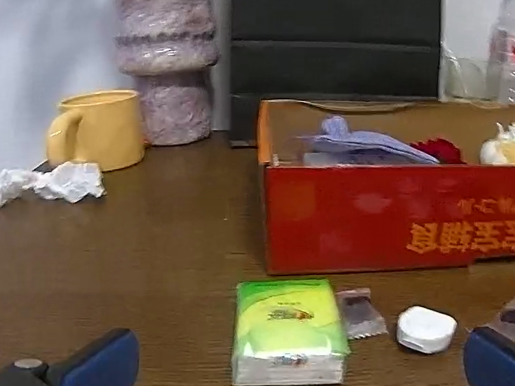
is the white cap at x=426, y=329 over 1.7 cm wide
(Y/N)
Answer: Y
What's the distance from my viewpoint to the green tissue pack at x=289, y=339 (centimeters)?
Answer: 22.2
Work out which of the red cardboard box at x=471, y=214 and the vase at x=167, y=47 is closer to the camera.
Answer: red cardboard box
